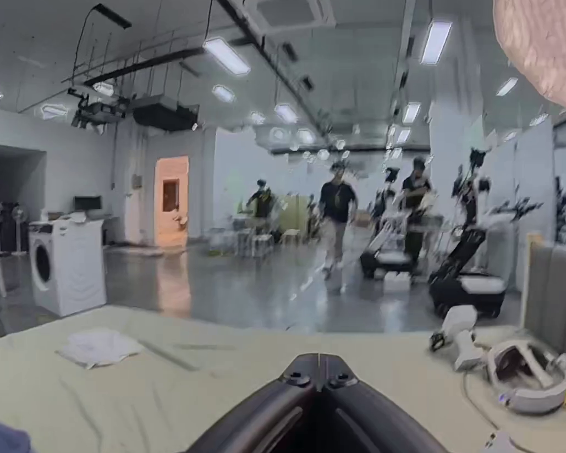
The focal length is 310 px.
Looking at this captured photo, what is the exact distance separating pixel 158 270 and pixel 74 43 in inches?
251.42

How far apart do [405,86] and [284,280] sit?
6046mm

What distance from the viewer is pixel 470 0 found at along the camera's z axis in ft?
14.301

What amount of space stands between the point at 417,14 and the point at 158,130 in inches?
276.18

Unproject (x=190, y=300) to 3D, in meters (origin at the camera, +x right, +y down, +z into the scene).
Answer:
(-1.031, 0.806, 3.298)

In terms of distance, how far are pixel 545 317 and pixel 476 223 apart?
183.7cm

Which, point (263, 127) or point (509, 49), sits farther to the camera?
point (263, 127)

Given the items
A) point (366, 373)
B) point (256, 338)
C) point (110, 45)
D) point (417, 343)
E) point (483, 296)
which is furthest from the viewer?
point (110, 45)

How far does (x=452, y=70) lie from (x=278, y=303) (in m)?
5.933

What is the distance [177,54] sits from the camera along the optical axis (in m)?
4.962

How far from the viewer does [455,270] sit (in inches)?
100.26

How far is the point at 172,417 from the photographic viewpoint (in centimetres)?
62.1

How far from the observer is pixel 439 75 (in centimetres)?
556.7

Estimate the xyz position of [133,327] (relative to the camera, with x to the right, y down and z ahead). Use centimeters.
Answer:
(-63.6, 42.1, 119.2)

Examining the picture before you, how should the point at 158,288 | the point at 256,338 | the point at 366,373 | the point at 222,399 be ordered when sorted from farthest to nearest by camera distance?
the point at 158,288
the point at 256,338
the point at 366,373
the point at 222,399

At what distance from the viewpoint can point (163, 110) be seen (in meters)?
6.783

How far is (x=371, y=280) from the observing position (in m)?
4.129

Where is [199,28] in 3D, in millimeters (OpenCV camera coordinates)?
(-2035, -4499, 6142)

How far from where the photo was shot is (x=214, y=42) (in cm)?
406.4

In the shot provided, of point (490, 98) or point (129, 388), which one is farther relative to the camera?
point (490, 98)

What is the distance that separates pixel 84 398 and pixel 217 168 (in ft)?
22.996

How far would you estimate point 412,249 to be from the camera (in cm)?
413.5

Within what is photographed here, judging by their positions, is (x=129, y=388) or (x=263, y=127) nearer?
(x=129, y=388)
